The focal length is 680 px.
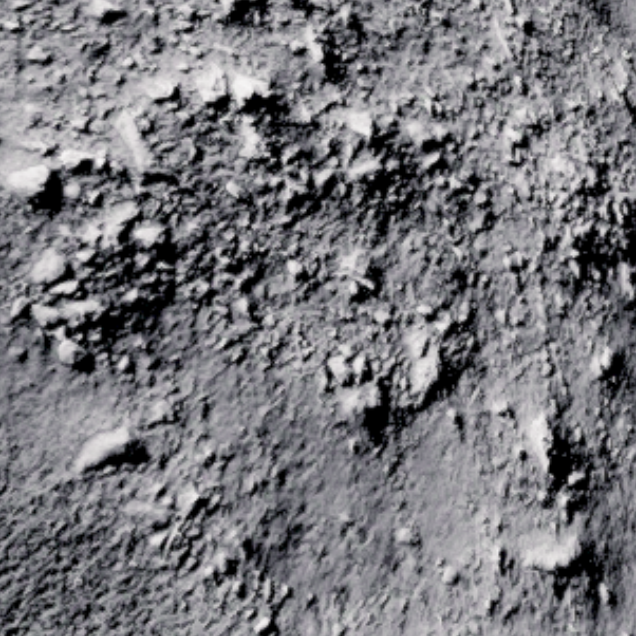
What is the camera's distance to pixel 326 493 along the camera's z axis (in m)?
1.23

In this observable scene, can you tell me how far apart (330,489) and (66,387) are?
492 mm

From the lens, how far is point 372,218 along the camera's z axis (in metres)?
1.58

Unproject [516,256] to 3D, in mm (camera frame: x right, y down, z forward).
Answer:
(531, -157, 1789)

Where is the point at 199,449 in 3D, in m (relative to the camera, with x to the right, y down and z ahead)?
(-0.20, 0.23, 1.15)

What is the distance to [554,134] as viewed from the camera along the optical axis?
6.99 feet

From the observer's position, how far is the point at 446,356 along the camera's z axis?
1.52 meters

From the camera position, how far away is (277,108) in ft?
5.19

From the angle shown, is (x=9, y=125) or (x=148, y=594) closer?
(x=148, y=594)

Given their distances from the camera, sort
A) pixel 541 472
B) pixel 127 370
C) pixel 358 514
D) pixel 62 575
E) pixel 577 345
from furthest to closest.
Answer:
pixel 577 345, pixel 541 472, pixel 358 514, pixel 127 370, pixel 62 575

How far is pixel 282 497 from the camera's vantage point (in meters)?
1.18

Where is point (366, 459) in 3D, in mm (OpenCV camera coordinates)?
(97, 280, 1300)

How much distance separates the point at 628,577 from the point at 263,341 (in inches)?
40.2

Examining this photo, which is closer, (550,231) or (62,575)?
(62,575)

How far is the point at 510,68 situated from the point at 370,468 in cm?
147

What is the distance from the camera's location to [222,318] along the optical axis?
1282mm

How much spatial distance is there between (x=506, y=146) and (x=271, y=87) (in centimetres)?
75

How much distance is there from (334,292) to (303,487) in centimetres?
43

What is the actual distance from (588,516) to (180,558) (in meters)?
0.97

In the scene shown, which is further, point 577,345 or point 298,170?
point 577,345

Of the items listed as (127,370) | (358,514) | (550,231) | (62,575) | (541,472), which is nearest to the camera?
(62,575)

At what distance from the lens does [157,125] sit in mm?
1398

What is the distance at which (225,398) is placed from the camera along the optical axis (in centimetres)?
121
